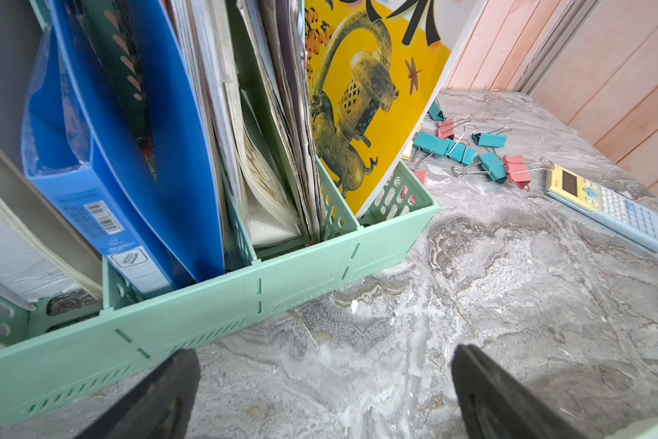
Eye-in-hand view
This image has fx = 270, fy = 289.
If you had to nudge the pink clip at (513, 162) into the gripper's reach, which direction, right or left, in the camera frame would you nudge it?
Left.
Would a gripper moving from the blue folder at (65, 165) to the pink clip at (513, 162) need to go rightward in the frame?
Yes.
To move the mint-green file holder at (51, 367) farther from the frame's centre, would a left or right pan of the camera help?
Right.
